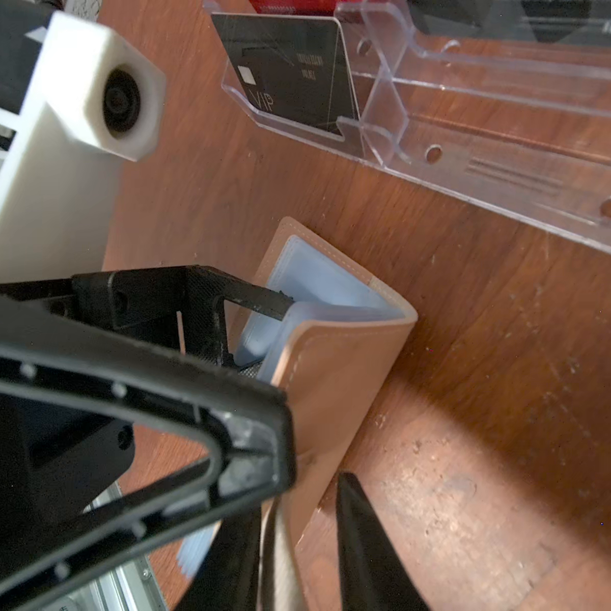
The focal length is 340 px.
Query: As viewed from the wrist camera, by how much is the black VIP card near column 285, row 52 above or below the gripper's line? Answer in a sentence.
Result: Shift 11.0 cm up to line up.
Query: Find the left/right offset of the black VIP card near column 285, row 52 relative to the tips of the gripper. Tell me briefly.
Result: Something like 0.3 cm left.
Query: Tell me how far into the scene the black VIP card near column 285, row 52 sits, measured from the camera. Answer in a sentence.
Result: I'd say 14.8 cm.
